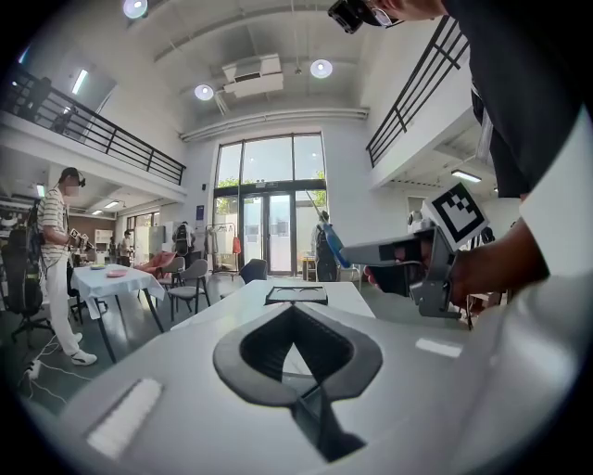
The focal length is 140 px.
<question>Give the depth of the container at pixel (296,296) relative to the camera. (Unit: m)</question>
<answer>0.56 meters.</answer>
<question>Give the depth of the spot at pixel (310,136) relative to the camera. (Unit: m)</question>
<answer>4.12 meters.</answer>
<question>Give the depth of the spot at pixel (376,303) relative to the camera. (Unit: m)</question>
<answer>2.24 meters.</answer>
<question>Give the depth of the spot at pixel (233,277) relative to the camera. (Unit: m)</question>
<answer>3.85 meters.</answer>
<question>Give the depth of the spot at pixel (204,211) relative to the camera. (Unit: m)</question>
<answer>3.89 meters.</answer>
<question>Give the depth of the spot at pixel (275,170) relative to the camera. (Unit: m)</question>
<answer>4.13 meters.</answer>
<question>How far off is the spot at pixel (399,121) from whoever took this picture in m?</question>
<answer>1.95 meters.</answer>
